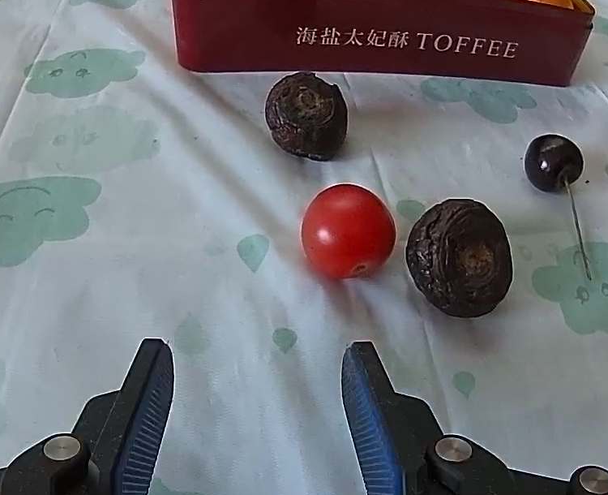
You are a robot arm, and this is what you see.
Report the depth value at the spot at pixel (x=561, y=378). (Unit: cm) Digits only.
15.4
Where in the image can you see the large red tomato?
(x=348, y=231)
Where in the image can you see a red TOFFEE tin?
(x=381, y=42)
